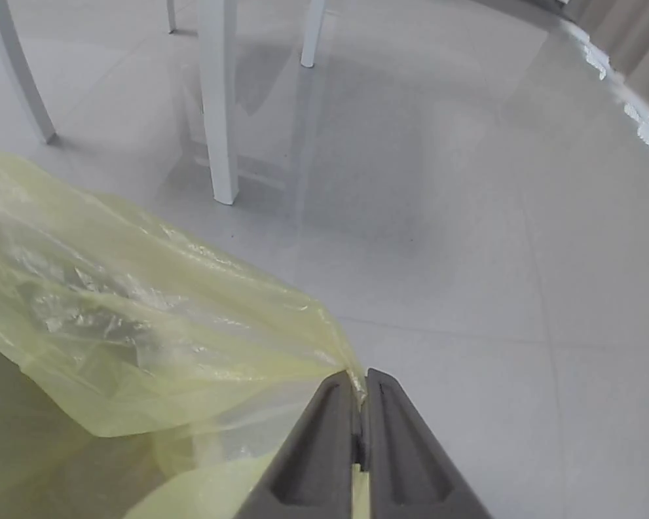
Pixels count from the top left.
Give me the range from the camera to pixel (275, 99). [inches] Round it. Roughly 22 in.
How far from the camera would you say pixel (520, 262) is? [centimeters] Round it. It's 47 cm away.
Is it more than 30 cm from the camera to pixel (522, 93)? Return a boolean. true
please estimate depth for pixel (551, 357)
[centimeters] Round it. Pixel (551, 357) sits about 40 cm away.
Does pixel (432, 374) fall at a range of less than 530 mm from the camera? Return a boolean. true
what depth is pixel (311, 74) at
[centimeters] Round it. I'd estimate 61 cm.
